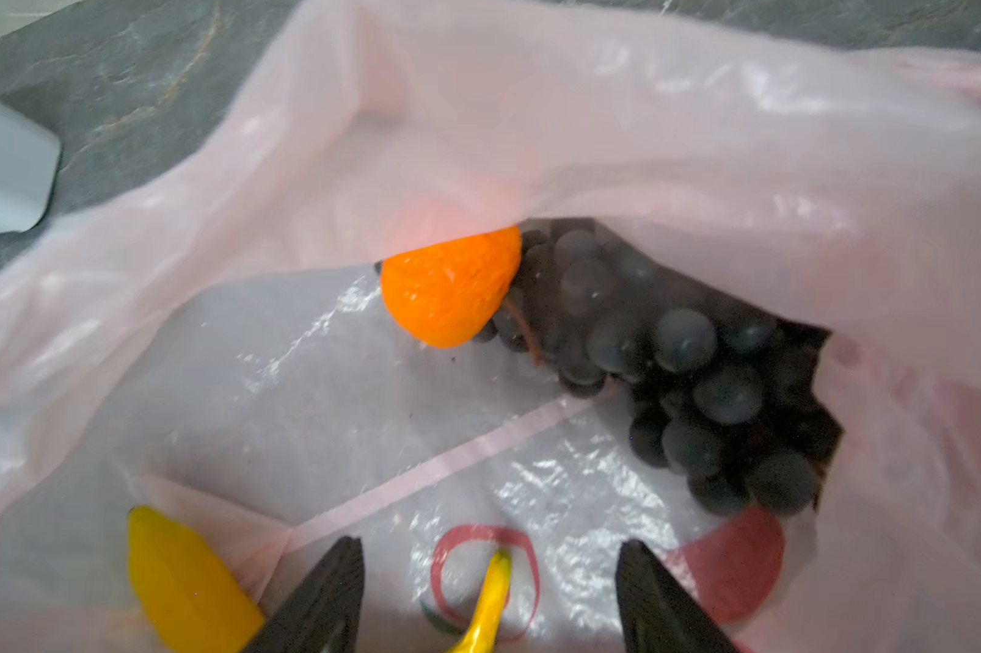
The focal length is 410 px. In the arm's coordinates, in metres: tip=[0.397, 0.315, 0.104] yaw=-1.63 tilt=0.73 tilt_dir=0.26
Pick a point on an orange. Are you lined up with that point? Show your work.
Orange: pixel (444, 282)
Where the gripper would land if lowered straight down: (540, 492)
Gap right in the picture ≈ -0.018 m
Gap up in the picture ≈ 0.068 m
Picture right, in the arm's axes = (cos(yaw), sin(yaw)) = (cos(-1.63), sin(-1.63)) = (-0.059, -0.998)
Picture up, in the arm's axes = (-sin(yaw), cos(yaw)) = (0.998, -0.059)
Move = gap right · picture right + gap up · picture up = -0.018 · (-0.059, -0.998) + 0.068 · (0.998, -0.059) = (0.069, 0.014) m
Goal = tip + move = (0.397, 0.315) + (0.069, 0.014) = (0.466, 0.329) m
Distance to move = √(0.069² + 0.014²) = 0.070 m
Lined up (within 0.02 m)? 0.070 ≥ 0.02, so no
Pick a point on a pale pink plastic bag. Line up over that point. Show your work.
Pale pink plastic bag: pixel (269, 366)
Where the gripper would land if lowered straight down: (540, 492)
Gap right in the picture ≈ -0.146 m
Gap up in the picture ≈ 0.056 m
Picture right, in the arm's axes = (cos(yaw), sin(yaw)) = (cos(-1.63), sin(-1.63)) = (-0.059, -0.998)
Picture up, in the arm's axes = (-sin(yaw), cos(yaw)) = (0.998, -0.059)
Move = gap right · picture right + gap up · picture up = -0.146 · (-0.059, -0.998) + 0.056 · (0.998, -0.059) = (0.065, 0.142) m
Goal = tip + move = (0.397, 0.315) + (0.065, 0.142) = (0.462, 0.457) m
Distance to move = √(0.065² + 0.142²) = 0.156 m
Lined up to begin with (within 0.02 m)? 0.156 ≥ 0.02, so no
